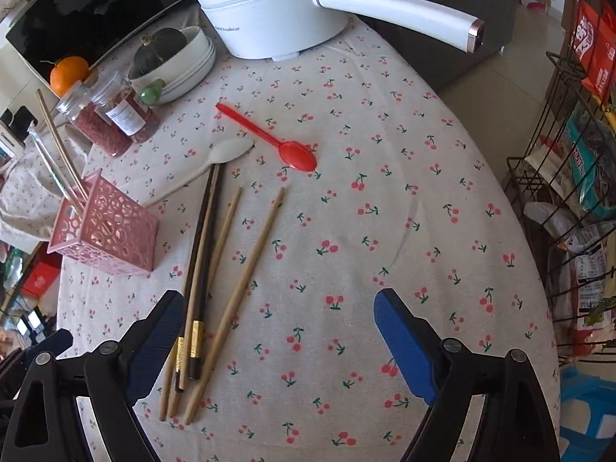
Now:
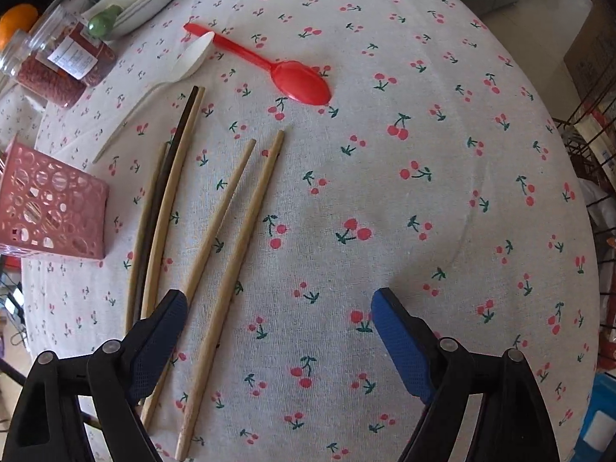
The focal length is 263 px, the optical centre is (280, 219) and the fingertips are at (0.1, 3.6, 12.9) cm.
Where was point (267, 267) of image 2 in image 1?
[273, 271]
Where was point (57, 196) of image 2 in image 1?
[124, 220]
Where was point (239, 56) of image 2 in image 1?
[257, 135]
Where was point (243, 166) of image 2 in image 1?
[259, 210]
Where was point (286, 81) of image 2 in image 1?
[288, 155]
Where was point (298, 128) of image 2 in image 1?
[295, 186]
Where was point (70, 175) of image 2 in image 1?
[134, 207]
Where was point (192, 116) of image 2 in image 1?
[225, 176]
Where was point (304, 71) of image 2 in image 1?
[300, 148]
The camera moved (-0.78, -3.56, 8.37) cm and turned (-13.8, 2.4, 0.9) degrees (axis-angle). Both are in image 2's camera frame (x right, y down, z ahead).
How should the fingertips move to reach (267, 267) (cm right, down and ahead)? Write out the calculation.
In image 1: (273, 271)
Lens distortion: small
Corrected for the turn = (273, 271) rotated by (13.8, -2.4, -0.9) degrees = (262, 207)
Shift in y = 207 − 267 = -60 px
Pixels from centre = 207 − 219 = -12 px
Depth = (focal length × move down − pixels from centre × move ahead) ÷ shift = (263 × (-3.56) − (-12) × 8.37) ÷ (-60) = (-936.28 − (-100.44)) ÷ (-60) = -835.84 ÷ (-60) = 13.9 cm
Right of the camera = (x − centre x) × depth ÷ focal length = (267 − 280) × 13.9 ÷ 263 = -0.7 cm
Down from the camera = (y − centre y) × depth ÷ focal length = (267 − 219) × 13.9 ÷ 263 = 2.5 cm
From the fingertips = (right, down, depth) − fingertips = (-0.7, 2.5, 13.9) − (0.1, 3.6, 12.9) = (-0.8, -1.1, 1.0) cm
Would closing now pinch that exact spot? maybe
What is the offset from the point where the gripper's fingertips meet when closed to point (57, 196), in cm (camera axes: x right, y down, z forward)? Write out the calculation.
In image 1: (124, 220)
Lens distortion: too large to triangulate
Estimated depth ≈ 13.9 cm
Right of the camera ≈ -16.2 cm
Down from the camera ≈ -1.7 cm
From the fingertips = (right, down, depth) − fingertips = (-16.2, -1.7, 13.9) − (0.1, 3.6, 12.9) = (-16.3, -5.3, 1.0) cm
Would closing now pinch that exact spot? no
